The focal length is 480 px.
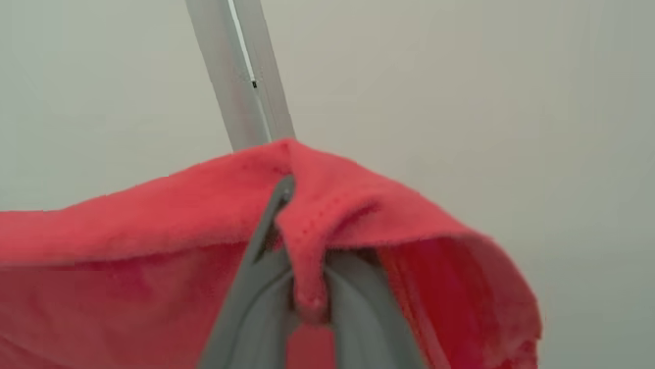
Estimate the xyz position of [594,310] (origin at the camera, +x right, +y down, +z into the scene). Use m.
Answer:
(0.250, 0.117, 0.477)

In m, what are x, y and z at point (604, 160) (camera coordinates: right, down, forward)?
(0.226, -0.020, 0.409)

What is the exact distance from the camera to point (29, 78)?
576 mm

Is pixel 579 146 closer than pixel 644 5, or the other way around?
pixel 644 5

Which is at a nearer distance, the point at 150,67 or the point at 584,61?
the point at 584,61

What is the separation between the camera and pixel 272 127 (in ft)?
1.63

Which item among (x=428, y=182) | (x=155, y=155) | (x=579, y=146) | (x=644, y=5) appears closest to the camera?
(x=644, y=5)

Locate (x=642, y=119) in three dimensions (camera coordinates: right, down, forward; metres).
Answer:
(0.244, -0.051, 0.385)

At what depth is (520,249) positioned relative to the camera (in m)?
0.47

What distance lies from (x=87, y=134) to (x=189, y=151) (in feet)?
0.49

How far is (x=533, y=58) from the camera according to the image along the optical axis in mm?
389

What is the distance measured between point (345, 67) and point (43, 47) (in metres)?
0.38

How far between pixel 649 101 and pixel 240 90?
0.35 m

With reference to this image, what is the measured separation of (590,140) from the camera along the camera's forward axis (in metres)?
0.41

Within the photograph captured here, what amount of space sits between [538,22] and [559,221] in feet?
0.58

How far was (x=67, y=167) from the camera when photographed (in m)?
0.63

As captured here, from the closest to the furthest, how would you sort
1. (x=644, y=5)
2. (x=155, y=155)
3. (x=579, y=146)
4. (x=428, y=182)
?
1. (x=644, y=5)
2. (x=579, y=146)
3. (x=428, y=182)
4. (x=155, y=155)

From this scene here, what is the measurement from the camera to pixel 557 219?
44.6 cm

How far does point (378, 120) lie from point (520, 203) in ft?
0.48

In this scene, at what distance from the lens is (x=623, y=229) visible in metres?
0.43

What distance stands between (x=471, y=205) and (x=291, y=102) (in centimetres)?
19.7

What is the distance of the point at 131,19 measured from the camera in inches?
19.40
